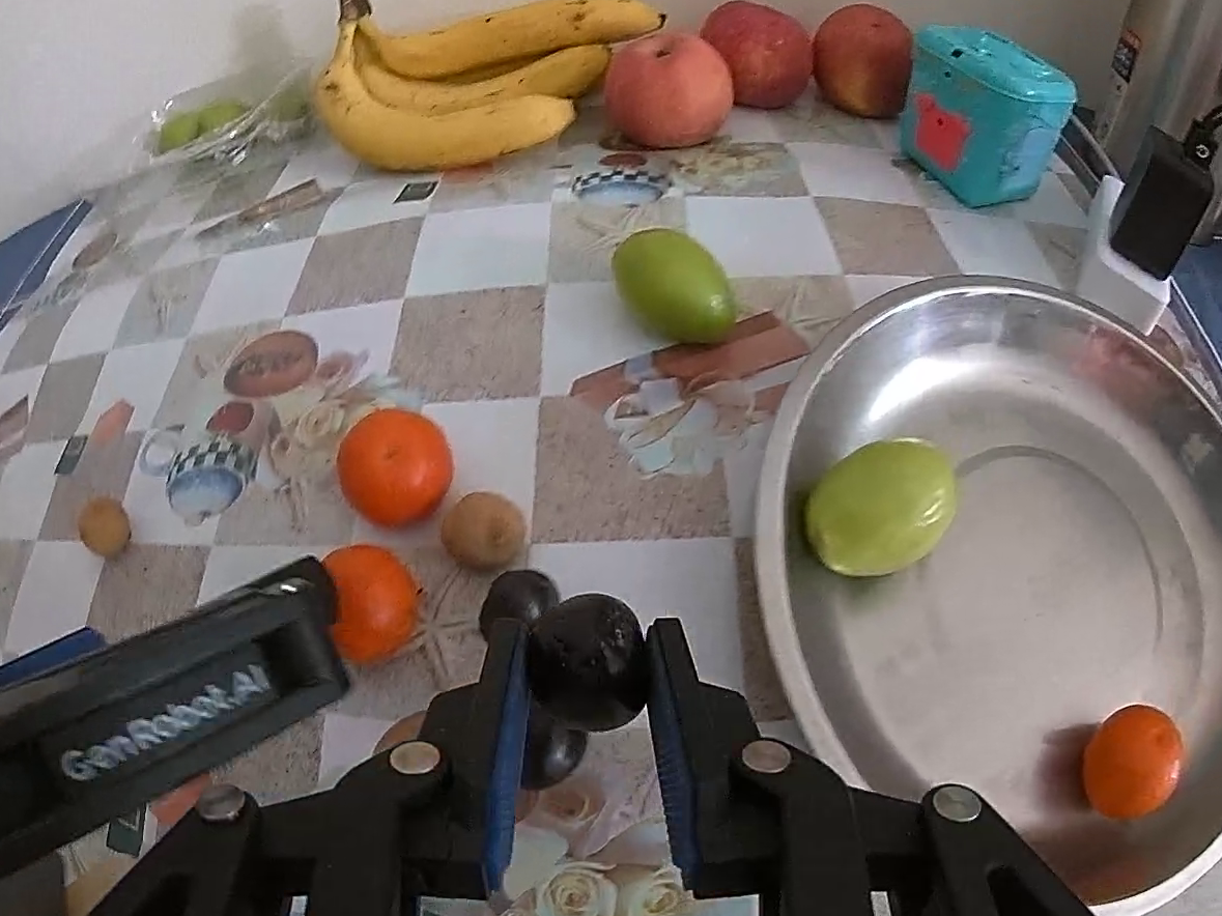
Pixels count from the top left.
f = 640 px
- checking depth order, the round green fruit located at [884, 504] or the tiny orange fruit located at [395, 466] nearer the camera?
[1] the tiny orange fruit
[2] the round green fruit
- [2]
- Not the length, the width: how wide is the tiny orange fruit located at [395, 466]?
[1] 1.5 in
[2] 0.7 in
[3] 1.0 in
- [1]
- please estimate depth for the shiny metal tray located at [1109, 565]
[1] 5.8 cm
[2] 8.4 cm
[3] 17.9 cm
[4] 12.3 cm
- [3]
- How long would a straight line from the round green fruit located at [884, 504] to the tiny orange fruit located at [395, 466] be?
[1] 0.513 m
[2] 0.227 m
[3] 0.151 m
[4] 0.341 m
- [3]
